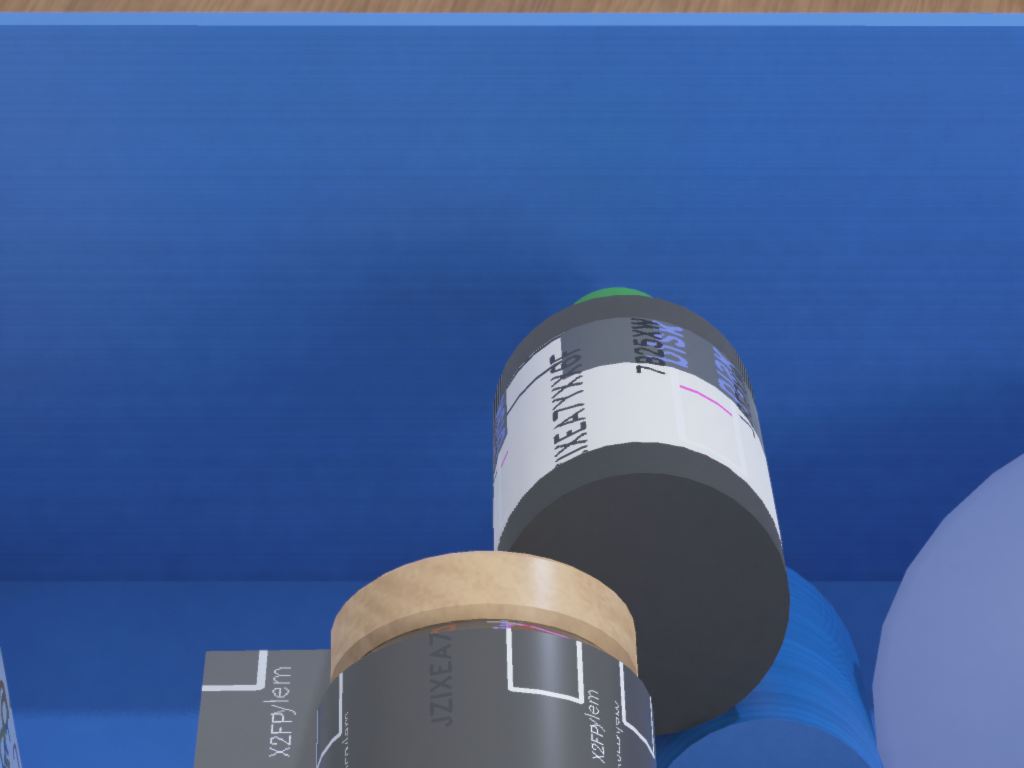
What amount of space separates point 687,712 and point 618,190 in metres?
0.179

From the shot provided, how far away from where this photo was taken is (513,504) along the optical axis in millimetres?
709

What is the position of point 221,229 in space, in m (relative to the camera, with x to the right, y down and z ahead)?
(-0.072, -0.038, 0.851)

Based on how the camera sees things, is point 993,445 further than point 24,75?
Yes

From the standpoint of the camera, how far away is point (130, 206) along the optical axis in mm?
847

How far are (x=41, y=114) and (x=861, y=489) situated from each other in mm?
234

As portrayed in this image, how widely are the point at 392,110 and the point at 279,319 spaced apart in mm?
67

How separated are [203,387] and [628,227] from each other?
0.117 metres

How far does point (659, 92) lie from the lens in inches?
32.66

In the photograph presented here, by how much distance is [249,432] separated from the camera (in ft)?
2.907

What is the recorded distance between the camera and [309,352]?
0.872 metres

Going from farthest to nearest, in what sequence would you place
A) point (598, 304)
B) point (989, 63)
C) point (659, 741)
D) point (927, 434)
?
point (927, 434)
point (989, 63)
point (598, 304)
point (659, 741)

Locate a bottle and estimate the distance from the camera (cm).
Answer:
[648, 490], 68.9 cm

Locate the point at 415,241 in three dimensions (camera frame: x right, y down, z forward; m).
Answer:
(-0.024, -0.035, 0.853)

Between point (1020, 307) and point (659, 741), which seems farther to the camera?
point (1020, 307)

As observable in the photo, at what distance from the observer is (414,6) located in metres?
2.529

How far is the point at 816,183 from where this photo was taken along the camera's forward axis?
0.844 metres

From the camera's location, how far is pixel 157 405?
2.891ft
